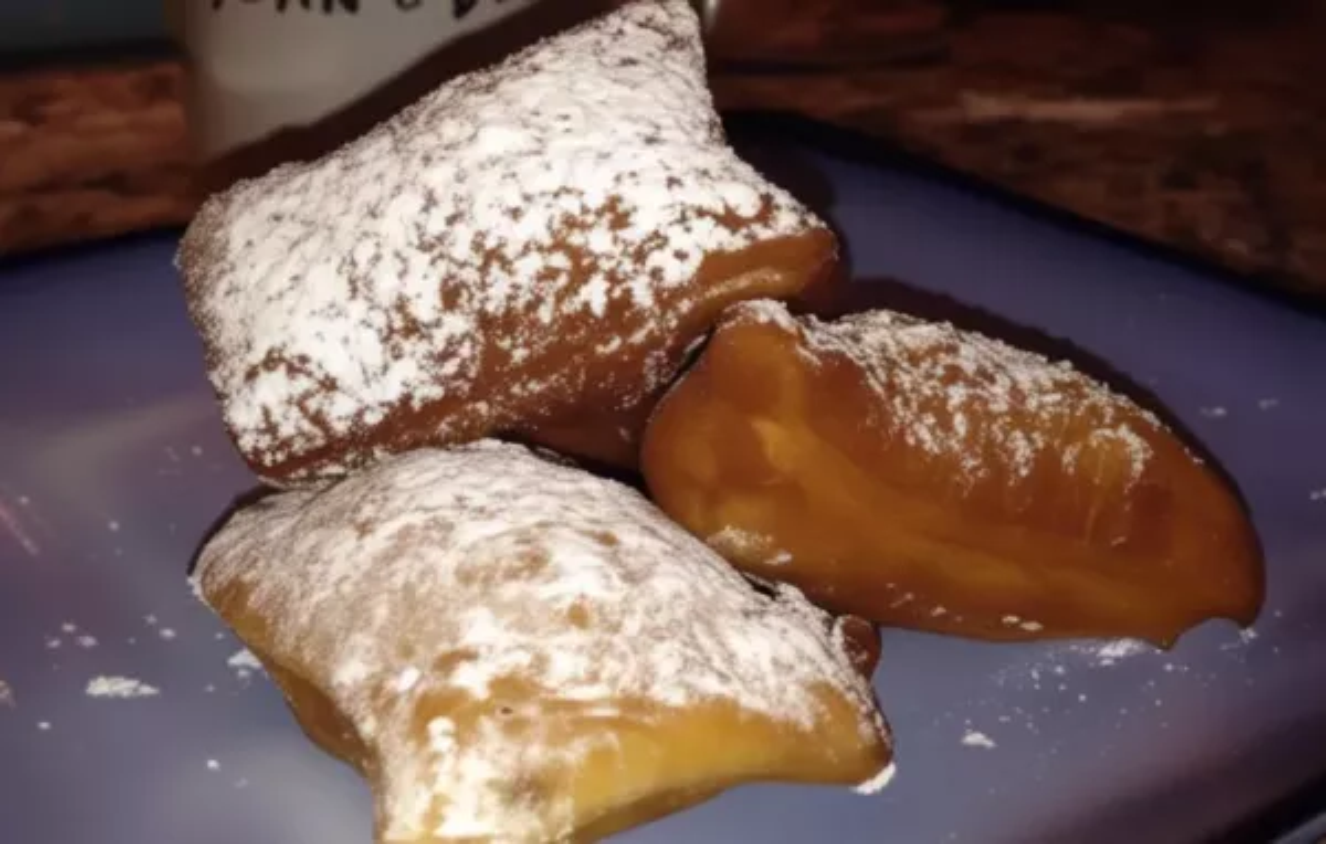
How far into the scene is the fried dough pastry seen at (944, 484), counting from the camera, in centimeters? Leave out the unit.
35.8
